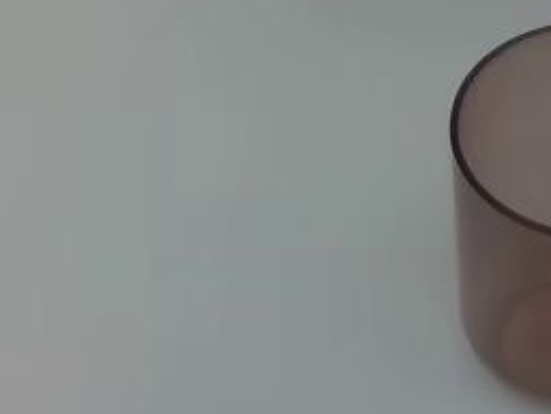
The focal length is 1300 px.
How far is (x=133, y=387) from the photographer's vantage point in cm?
39.9

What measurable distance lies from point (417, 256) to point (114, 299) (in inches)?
3.87

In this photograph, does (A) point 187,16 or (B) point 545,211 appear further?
(A) point 187,16

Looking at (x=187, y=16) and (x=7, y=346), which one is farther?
(x=187, y=16)

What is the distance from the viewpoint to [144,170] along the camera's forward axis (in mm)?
447

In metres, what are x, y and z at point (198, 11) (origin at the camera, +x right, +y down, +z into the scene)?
(-0.029, -0.073, 0.489)

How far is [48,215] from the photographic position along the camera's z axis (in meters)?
0.439

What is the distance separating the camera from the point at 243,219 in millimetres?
433

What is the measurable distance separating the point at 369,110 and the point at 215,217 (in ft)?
0.225

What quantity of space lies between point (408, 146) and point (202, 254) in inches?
3.18

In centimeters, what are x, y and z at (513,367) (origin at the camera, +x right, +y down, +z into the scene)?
(6.8, 4.6, 37.2)

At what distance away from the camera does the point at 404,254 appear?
0.421 metres

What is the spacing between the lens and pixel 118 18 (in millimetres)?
489

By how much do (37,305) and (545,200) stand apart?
16.4cm

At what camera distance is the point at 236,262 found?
423 millimetres

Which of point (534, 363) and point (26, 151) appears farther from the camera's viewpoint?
point (26, 151)

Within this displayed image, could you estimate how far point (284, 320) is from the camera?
0.409 meters

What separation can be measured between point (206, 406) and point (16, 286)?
7.8cm

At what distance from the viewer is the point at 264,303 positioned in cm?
41.3

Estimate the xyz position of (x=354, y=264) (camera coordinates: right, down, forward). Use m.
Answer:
(0.026, 0.019, 0.419)

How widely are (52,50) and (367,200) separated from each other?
0.134m
